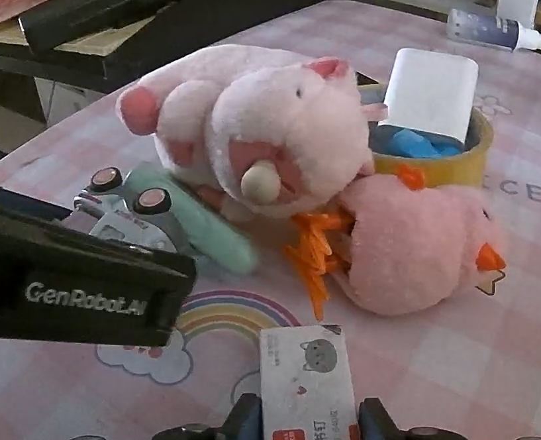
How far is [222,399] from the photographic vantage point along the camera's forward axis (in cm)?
16.8

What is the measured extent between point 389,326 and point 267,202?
7.1 cm

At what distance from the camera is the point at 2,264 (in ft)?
0.287

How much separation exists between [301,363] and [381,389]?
4.7cm

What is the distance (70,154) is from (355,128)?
0.207m

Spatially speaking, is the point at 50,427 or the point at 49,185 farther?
the point at 49,185

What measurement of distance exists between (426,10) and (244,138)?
49.6 cm

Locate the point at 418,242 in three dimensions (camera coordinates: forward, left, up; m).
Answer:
(0.172, -0.053, -0.007)

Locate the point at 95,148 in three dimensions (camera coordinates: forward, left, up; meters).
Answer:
(0.305, 0.113, 0.049)

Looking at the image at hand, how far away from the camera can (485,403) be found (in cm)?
16.1

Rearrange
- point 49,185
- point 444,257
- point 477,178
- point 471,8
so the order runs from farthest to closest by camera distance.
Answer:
point 471,8
point 49,185
point 477,178
point 444,257

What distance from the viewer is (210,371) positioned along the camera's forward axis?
17.8 centimetres

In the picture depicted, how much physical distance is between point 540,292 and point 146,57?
0.349 metres

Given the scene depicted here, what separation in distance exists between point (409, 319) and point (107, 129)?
236mm

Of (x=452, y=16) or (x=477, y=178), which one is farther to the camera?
(x=452, y=16)

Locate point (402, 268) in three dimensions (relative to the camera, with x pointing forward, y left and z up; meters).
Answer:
(0.174, -0.048, -0.017)

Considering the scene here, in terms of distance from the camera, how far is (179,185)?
0.206m

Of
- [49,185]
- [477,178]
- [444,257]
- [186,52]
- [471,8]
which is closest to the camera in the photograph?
[444,257]

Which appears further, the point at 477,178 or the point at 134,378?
the point at 477,178

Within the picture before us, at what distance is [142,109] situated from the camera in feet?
0.642

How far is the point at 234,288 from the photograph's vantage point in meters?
0.209

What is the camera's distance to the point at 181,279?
0.124 m

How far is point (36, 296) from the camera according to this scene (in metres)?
0.094
